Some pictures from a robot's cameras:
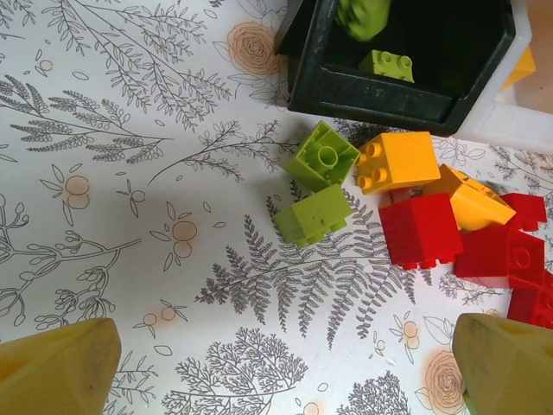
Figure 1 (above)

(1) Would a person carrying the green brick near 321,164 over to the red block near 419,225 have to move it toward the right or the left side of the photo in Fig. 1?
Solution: Right
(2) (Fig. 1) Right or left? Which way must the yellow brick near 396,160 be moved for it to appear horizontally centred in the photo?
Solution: Left
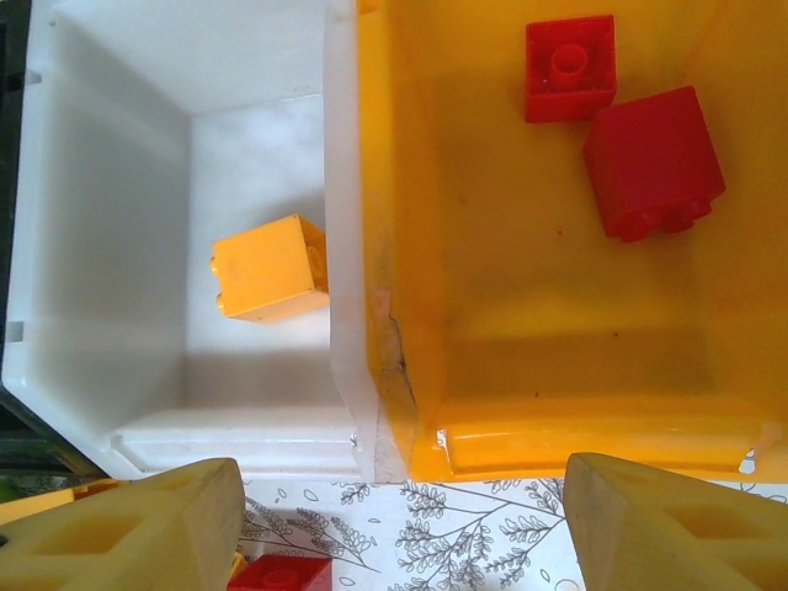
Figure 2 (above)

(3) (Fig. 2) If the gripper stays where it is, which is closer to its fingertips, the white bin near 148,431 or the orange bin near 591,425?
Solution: The orange bin
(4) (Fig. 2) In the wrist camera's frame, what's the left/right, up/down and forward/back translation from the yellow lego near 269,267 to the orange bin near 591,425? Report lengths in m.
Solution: Right: 0.107 m / down: 0.049 m / back: 0.042 m
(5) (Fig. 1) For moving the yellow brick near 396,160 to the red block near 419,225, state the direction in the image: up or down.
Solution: Down
